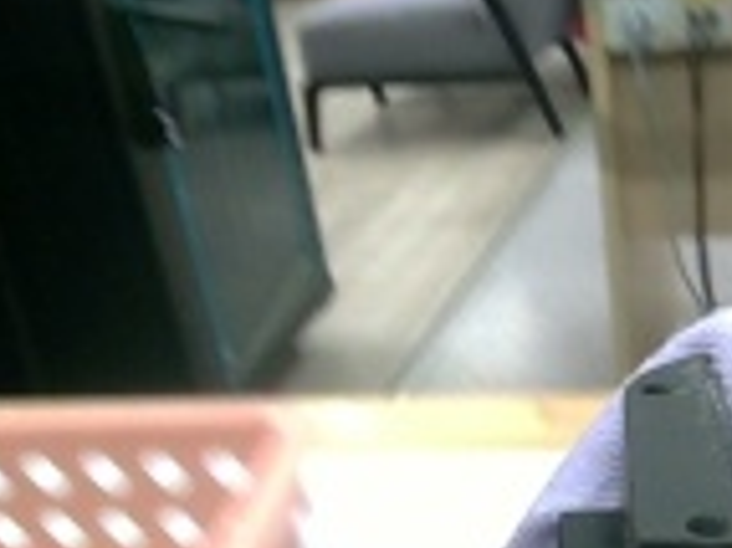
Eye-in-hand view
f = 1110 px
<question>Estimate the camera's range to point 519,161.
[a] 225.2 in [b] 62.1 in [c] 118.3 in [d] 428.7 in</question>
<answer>c</answer>
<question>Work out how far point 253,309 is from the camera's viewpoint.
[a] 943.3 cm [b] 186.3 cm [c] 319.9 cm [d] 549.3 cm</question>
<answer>b</answer>
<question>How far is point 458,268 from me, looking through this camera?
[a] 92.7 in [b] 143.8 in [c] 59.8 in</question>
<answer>a</answer>
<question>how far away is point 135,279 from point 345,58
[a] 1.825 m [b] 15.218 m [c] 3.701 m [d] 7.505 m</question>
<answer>a</answer>
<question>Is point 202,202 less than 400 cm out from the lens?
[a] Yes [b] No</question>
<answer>a</answer>
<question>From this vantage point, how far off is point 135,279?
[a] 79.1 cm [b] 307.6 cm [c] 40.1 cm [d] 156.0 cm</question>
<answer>d</answer>
